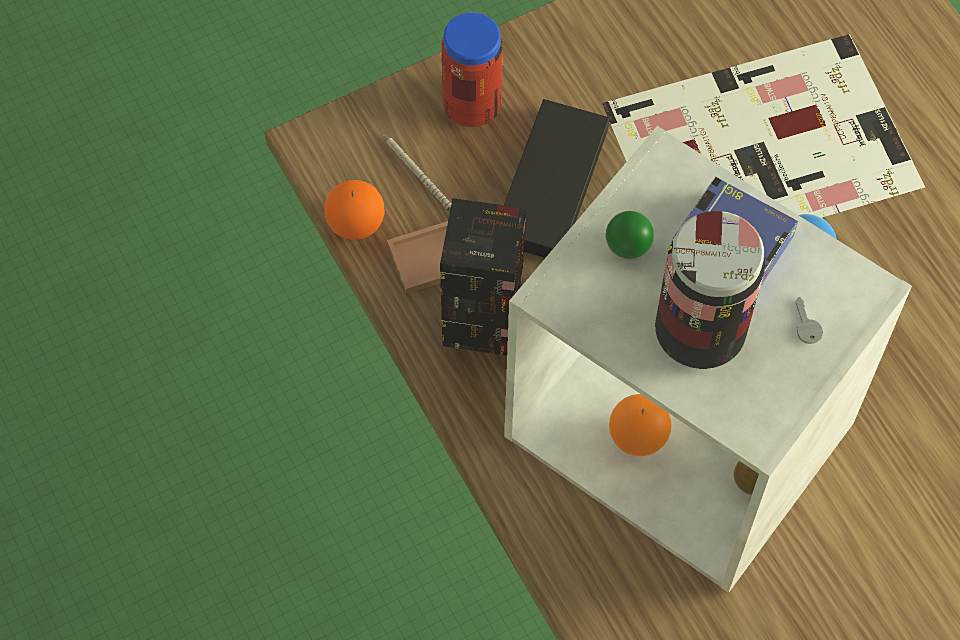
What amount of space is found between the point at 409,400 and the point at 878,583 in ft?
4.006

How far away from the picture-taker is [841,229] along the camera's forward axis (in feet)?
7.073

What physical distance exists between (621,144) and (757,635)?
0.569 m

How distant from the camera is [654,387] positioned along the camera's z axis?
1.738 metres

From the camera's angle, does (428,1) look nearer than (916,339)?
No

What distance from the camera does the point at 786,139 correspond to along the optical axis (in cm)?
220.5

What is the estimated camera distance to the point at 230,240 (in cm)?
320.7

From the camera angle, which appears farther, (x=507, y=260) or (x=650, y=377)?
(x=507, y=260)

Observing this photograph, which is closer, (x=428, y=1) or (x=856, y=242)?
(x=856, y=242)

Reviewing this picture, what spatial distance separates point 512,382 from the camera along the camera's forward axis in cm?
191.8

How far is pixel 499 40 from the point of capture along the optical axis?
6.896 ft

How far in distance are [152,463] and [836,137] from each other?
4.209 ft

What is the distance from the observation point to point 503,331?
6.684 ft

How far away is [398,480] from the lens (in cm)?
302.5

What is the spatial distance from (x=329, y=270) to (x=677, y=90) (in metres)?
1.070

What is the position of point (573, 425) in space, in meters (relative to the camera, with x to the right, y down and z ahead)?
(0.095, 0.107, 2.042)

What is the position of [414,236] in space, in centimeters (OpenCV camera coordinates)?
(-7.0, -8.9, 213.9)
